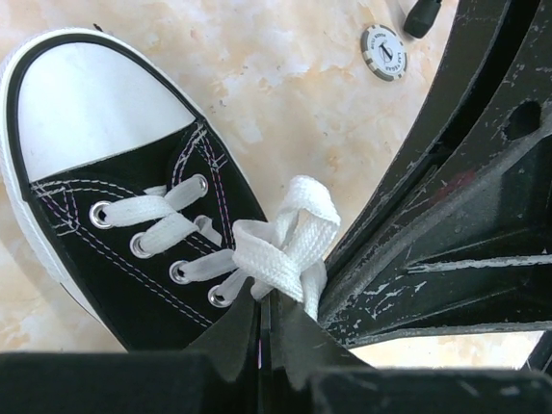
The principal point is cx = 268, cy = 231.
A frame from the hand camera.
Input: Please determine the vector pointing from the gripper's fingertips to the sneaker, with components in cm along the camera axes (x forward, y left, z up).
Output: (-0.3, 4.9, 3.4)
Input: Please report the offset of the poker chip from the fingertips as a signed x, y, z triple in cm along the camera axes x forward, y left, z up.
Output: (13.5, -7.8, 14.8)
